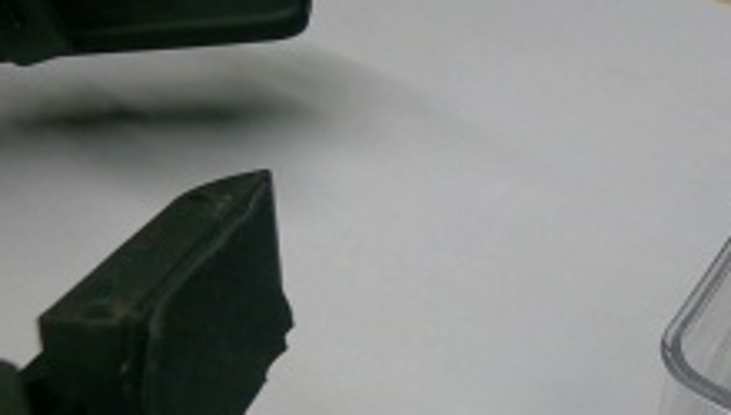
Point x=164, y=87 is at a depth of thirty-eight centimetres.
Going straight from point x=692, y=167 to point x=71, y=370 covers twenty-eight centimetres.
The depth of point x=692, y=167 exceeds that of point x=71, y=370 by twenty-two centimetres.
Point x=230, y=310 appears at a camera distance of eight centimetres.
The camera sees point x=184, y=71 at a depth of thirty-nine centimetres.
